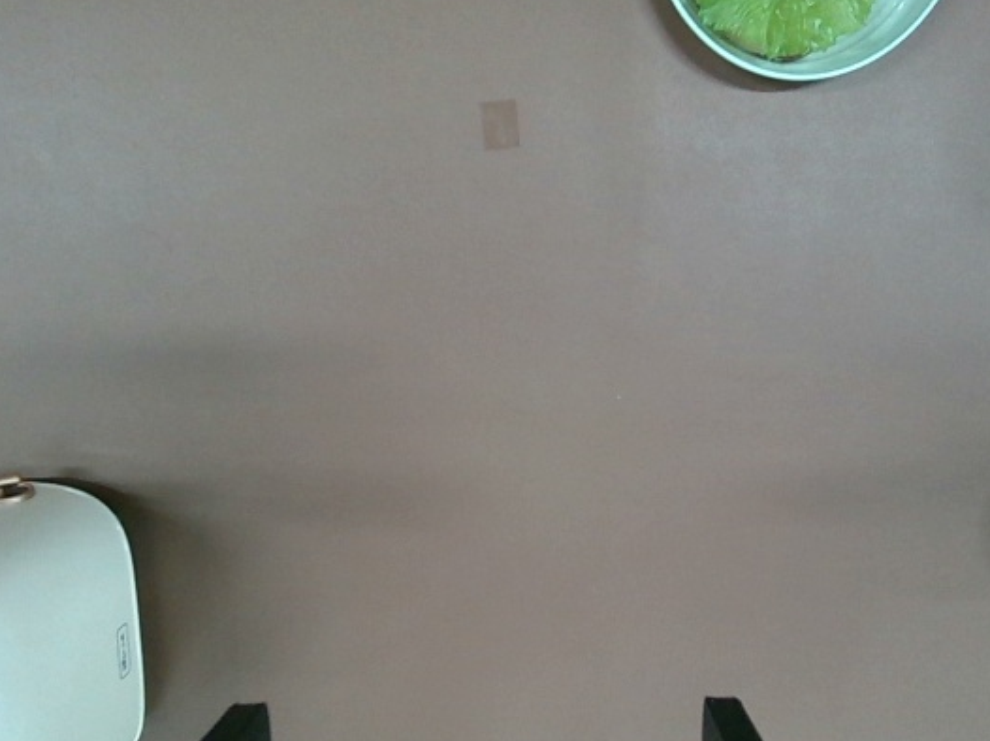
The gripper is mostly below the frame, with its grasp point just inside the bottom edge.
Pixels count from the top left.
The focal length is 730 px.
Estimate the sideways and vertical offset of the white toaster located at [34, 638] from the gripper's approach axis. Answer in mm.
Left by 284 millimetres; down by 77 millimetres
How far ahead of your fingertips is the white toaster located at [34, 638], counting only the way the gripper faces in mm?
253 millimetres
